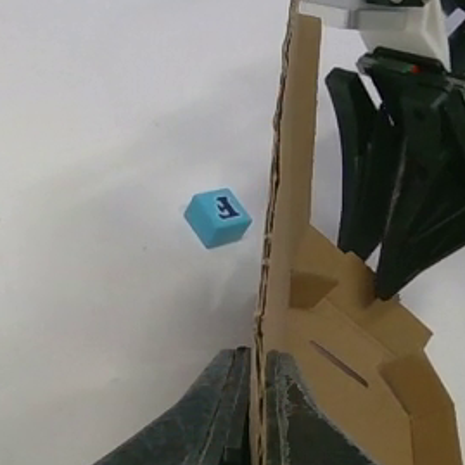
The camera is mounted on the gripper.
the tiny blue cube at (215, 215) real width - 3.2 centimeters
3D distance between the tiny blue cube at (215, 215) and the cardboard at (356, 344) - 11.6 centimeters
